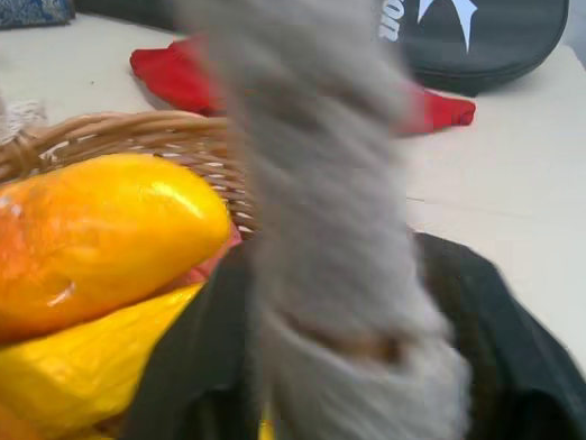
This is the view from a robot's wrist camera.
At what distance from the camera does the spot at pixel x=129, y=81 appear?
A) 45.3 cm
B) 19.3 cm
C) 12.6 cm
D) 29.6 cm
A) 45.3 cm
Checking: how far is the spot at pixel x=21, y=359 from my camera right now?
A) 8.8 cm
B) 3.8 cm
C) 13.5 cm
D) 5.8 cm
C) 13.5 cm
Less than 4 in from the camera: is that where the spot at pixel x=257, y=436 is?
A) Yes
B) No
A) Yes
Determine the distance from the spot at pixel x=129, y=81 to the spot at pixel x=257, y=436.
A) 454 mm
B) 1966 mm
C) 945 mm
A) 454 mm
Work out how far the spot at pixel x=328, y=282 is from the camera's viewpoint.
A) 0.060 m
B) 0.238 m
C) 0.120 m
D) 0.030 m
A) 0.060 m
